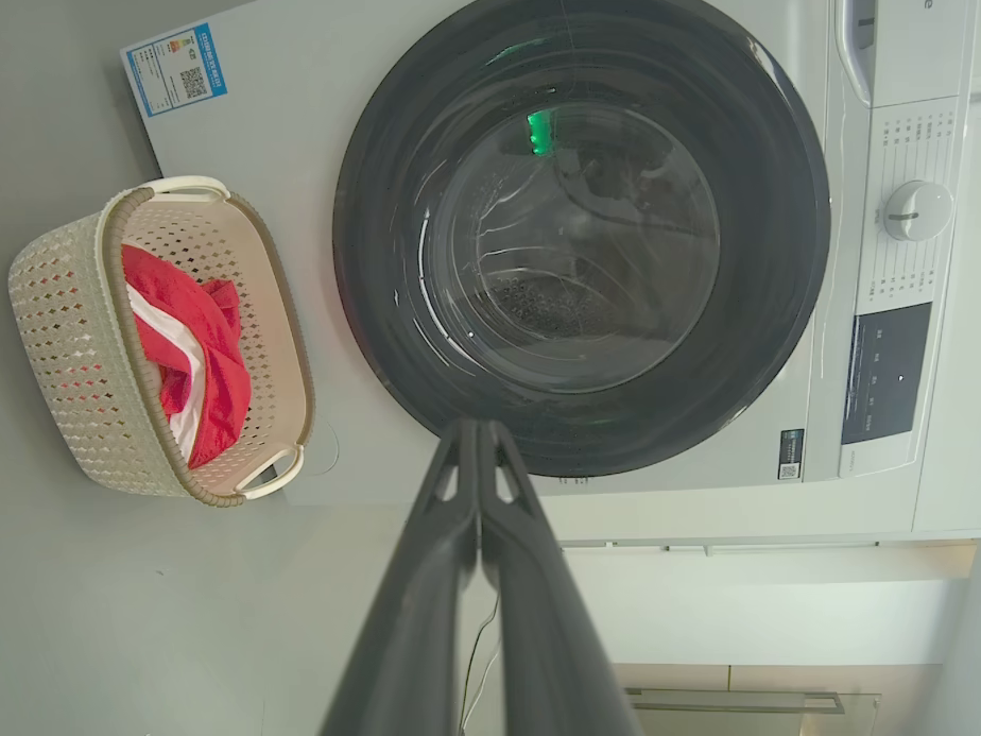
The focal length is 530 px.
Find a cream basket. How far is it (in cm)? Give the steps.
Position in the image: (176, 217)
Edges: (44, 396), (290, 310)
Apparent span = sqrt((290 - 44)**2 + (396 - 310)**2) = 261 px
Physical span ~ 22.6 cm
Distance = focal length * physical span / apparent span = 530 * 22.6 / 261 = 45.9 cm
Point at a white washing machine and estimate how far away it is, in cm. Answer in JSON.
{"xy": [597, 176], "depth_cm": 49.8}
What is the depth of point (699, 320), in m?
0.493
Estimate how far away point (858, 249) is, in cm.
43.3
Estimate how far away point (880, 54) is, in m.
0.379
